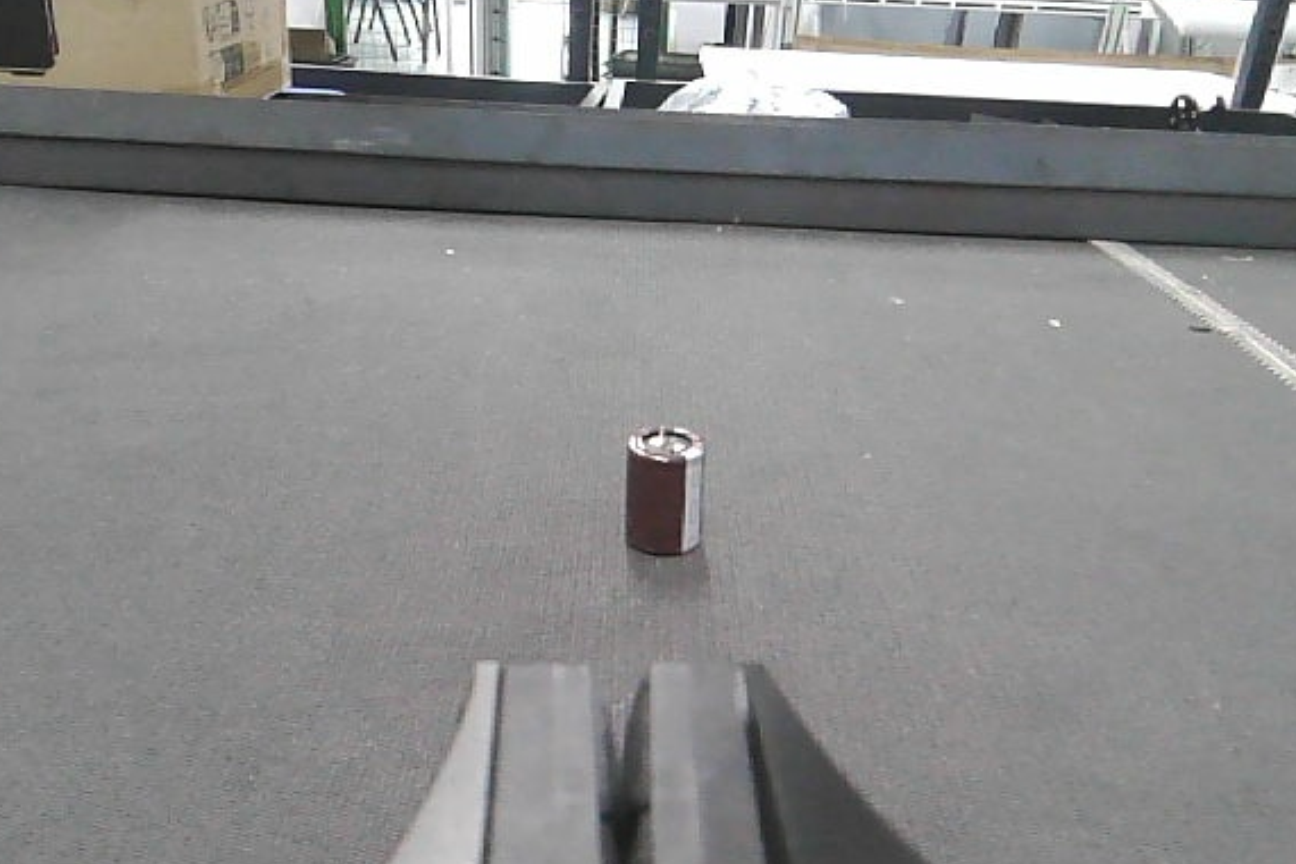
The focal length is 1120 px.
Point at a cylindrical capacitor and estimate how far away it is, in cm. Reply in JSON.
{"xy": [666, 493], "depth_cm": 42.2}
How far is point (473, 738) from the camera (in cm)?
10.0
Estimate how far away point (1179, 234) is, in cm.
91.6
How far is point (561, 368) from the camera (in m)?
0.61
